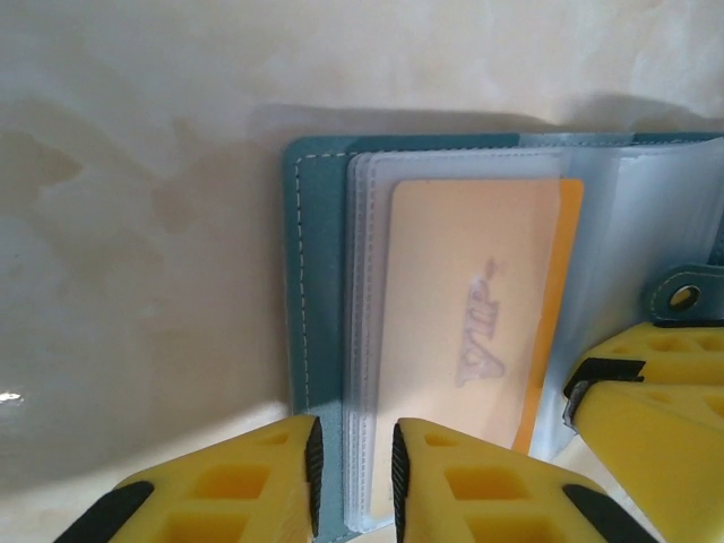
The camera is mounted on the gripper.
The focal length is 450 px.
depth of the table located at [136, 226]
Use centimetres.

7.9 cm

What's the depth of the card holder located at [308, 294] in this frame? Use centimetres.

9.4 cm

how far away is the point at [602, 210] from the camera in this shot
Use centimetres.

11.4 cm

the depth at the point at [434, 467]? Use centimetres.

6.9 cm

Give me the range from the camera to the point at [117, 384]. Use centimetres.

8.6 cm

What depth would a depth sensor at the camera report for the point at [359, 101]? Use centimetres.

8.9 cm

